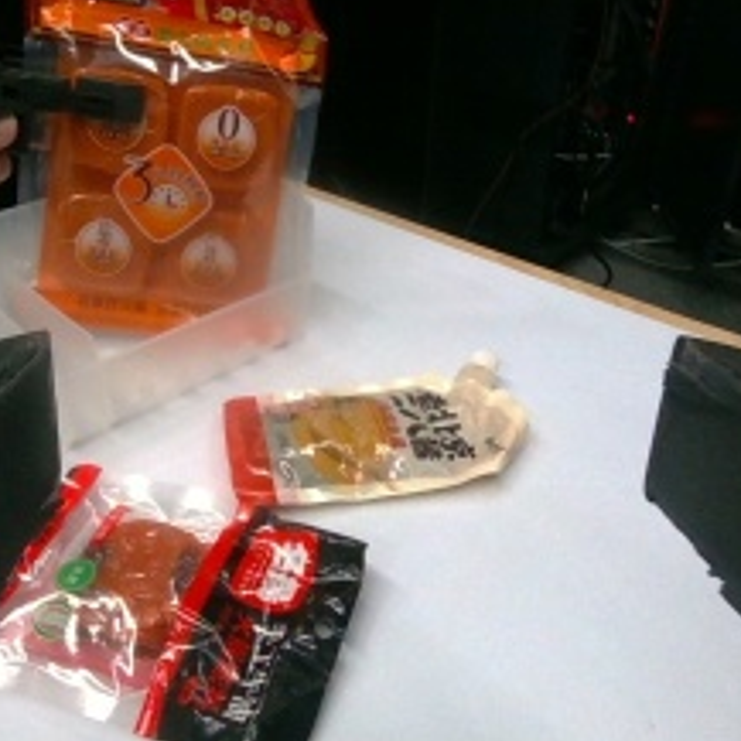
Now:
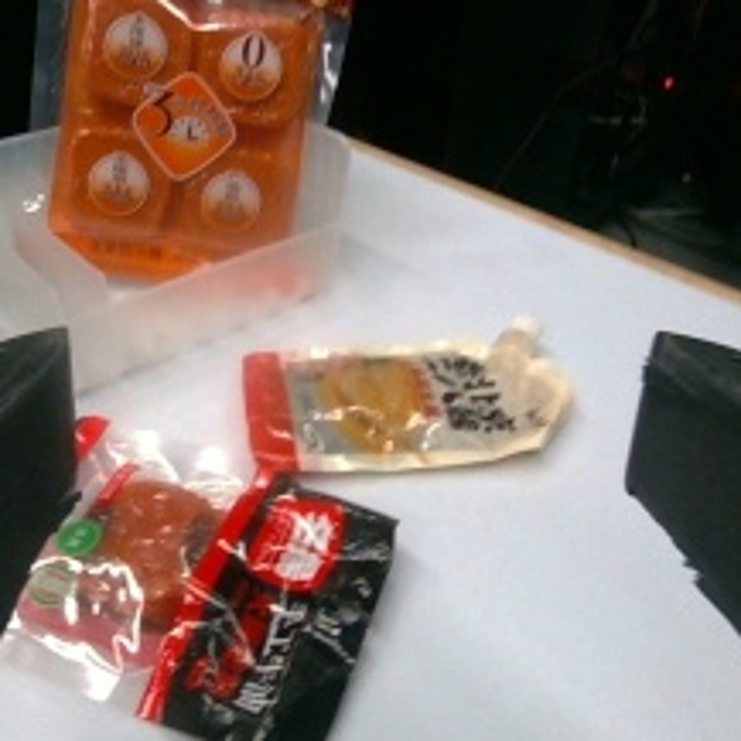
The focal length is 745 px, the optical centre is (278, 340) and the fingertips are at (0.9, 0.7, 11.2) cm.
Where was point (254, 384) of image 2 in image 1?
[234, 427]
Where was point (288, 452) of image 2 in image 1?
[267, 488]
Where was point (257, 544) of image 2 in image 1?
[240, 572]
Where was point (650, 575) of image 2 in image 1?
[609, 587]
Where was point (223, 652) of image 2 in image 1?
[211, 670]
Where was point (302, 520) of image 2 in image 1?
[280, 549]
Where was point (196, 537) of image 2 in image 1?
[184, 569]
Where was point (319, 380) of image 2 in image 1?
[293, 420]
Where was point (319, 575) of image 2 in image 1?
[297, 597]
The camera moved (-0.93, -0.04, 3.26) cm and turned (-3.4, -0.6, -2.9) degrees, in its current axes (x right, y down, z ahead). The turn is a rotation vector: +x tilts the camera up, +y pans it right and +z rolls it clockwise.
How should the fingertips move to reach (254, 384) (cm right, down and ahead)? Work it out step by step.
Same point in image 1: (234, 427)
Lens distortion: small
Corrected for the turn = (234, 427) rotated by (3.4, 0.6, 2.9) degrees = (239, 380)
Parallax in x = 239 - 254 = -15 px
Pixels from centre = 239 - 278 = -39 px
Depth = (focal length * move right - pixels from centre * move ahead) / parallax = (745 * (-0.93) - (-39) * 3.26) / (-15) = (-692.85 - (-127.14)) / (-15) = -565.71 / (-15) = 37.7 cm
Right of the camera = (x - centre x) * depth / focal length = (254 - 278) * 37.7 / 745 = -1.2 cm
Down from the camera = (y - centre y) * depth / focal length = (384 - 340) * 37.7 / 745 = 2.2 cm
From the fingertips = (right, down, depth) - fingertips = (-1.2, 2.2, 37.7) - (0.9, 0.7, 11.2) = (-2.1, 1.5, 26.5) cm
Between the fingers? no
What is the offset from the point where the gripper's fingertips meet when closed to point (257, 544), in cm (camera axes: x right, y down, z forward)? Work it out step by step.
Same point in image 1: (240, 572)
Lens distortion: small
Corrected for the turn = (240, 572) rotated by (3.4, 0.6, 2.9) degrees = (238, 522)
Parallax in y = 522 - 544 = -22 px
Pixels from centre = 522 - 340 = 182 px
Depth = (focal length * move down - pixels from centre * move ahead) / parallax = (745 * (-0.04) - 182 * 3.26) / (-22) = (-29.8 - 593.32) / (-22) = -623.12 / (-22) = 28.3 cm
Right of the camera = (x - centre x) * depth / focal length = (257 - 278) * 28.3 / 745 = -0.8 cm
Down from the camera = (y - centre y) * depth / focal length = (544 - 340) * 28.3 / 745 = 7.7 cm
From the fingertips = (right, down, depth) - fingertips = (-0.8, 7.7, 28.3) - (0.9, 0.7, 11.2) = (-1.7, 7.0, 17.1) cm
Between the fingers? no
